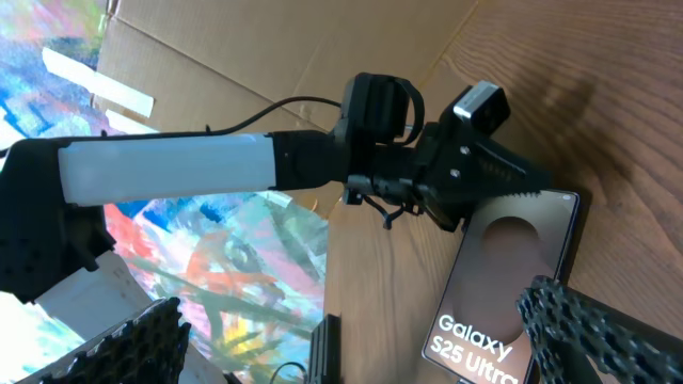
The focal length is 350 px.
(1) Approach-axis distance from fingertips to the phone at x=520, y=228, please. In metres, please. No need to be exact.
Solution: 0.17 metres more.
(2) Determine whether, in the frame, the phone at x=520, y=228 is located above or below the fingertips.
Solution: In the frame, the phone at x=520, y=228 is above the fingertips.
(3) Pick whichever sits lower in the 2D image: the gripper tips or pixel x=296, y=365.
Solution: Pixel x=296, y=365 is lower in the 2D image.
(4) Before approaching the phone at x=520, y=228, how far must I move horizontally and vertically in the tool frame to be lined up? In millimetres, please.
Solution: Shift 149 millimetres to the right and 76 millimetres down.
